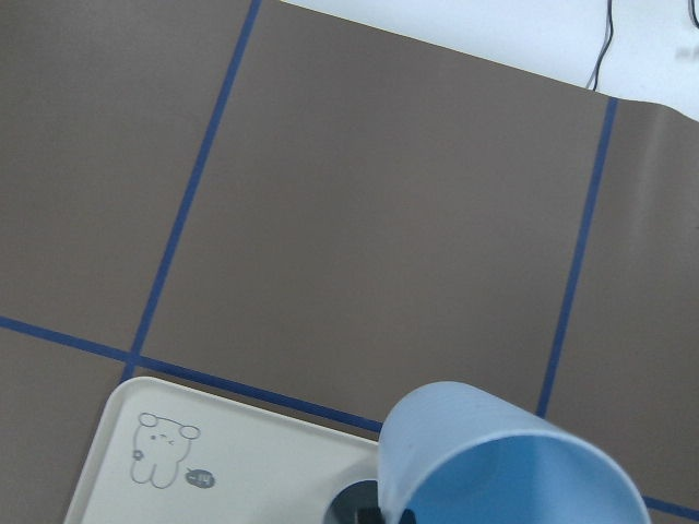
what depth is point (x=686, y=157) at
(Unit: cm) 54.2
what depth is point (x=331, y=70) at
(Unit: cm) 53.6
what depth is point (x=682, y=67) at
(Unit: cm) 66.9
what depth is point (x=411, y=462) at
(Unit: cm) 16.6
what depth is point (x=447, y=213) at
(Unit: cm) 52.5
what depth is point (x=419, y=112) at
(Unit: cm) 53.5
If you stretched a string from point (x=447, y=213) straight to point (x=419, y=112), how long would it be in cm? 11.1
Tell me the distance from the viewpoint to point (x=166, y=163). (Unit: cm) 51.8
